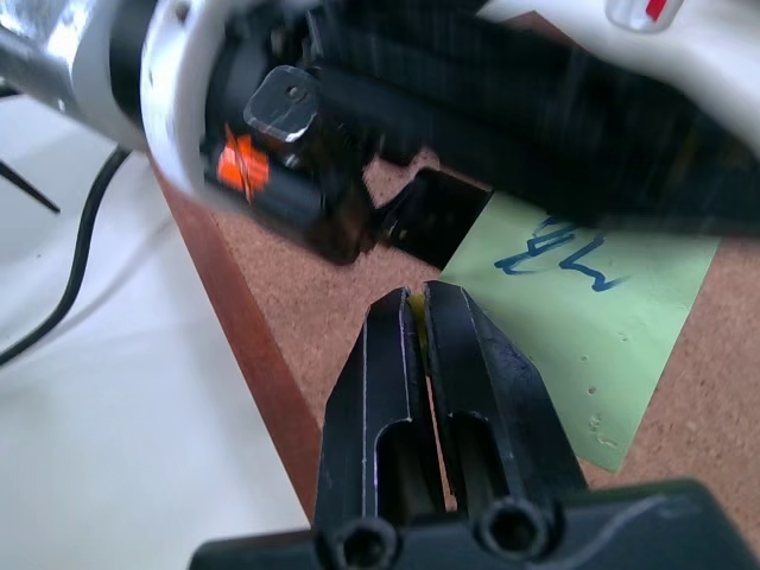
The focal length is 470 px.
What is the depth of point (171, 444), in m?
0.191
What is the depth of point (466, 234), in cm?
11.6
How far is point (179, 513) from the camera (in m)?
0.177
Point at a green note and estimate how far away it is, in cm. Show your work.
Pixel: (570, 308)
Edge pixels: (450, 260), (667, 358)
Size in pixels = √((667 - 450)² + (358 - 260)²) = 238 px
Real size ≈ 5.0 cm
Distance from the camera = focal length · real size / size in pixels = 470 · 5.0 / 238 = 9.9 cm
